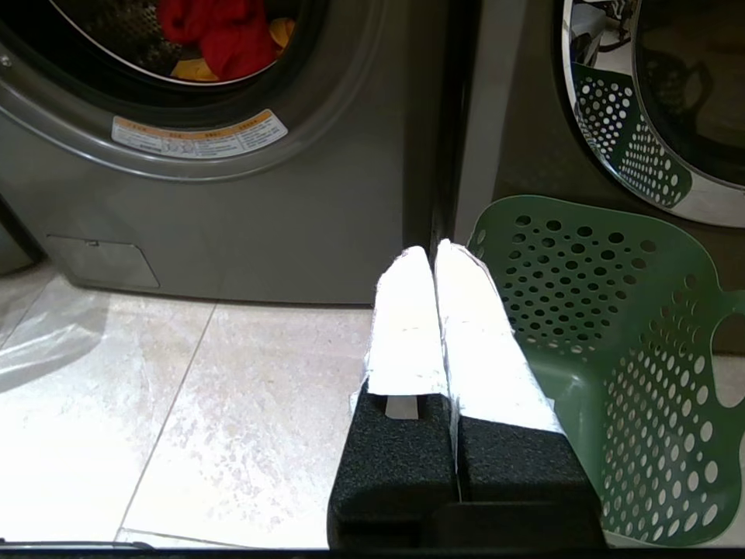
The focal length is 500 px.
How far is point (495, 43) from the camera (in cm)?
50.7
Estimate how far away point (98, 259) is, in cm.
83.8
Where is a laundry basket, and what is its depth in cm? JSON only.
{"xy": [618, 303], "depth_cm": 69.5}
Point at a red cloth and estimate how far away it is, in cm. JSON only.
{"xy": [221, 26], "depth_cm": 73.1}
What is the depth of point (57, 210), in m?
0.757
